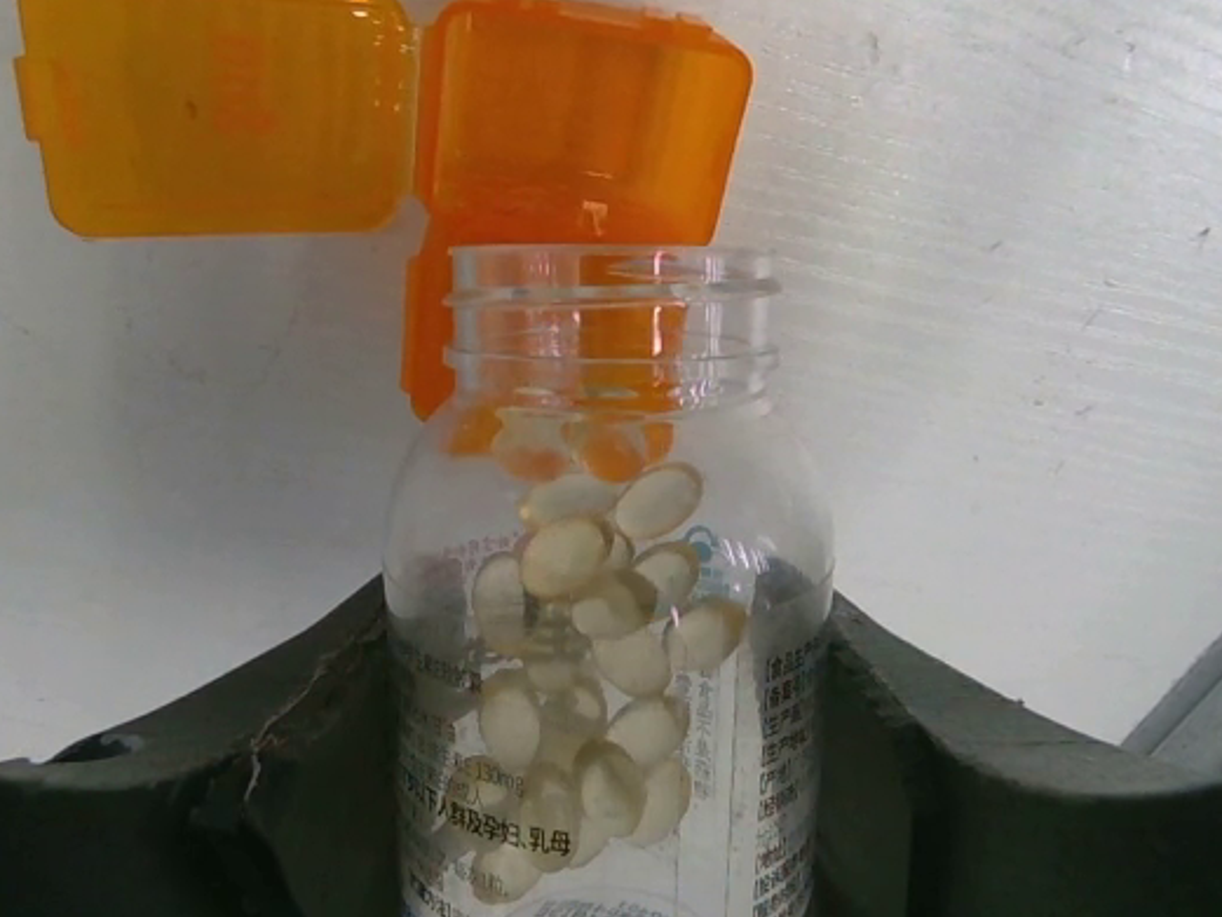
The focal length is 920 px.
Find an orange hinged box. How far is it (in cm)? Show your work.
Location: (198, 99)
Opposite edges: (46, 169), (713, 222)
Size in pixels = √((713 − 46)² + (222 − 169)²) = 669 px
Physical size ≈ 7.7 cm
Distance = focal length × physical size ÷ size in pixels = 920 × 7.7 ÷ 669 = 10.6 cm
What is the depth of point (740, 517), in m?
0.095
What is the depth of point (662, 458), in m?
0.095
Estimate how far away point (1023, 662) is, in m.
0.211
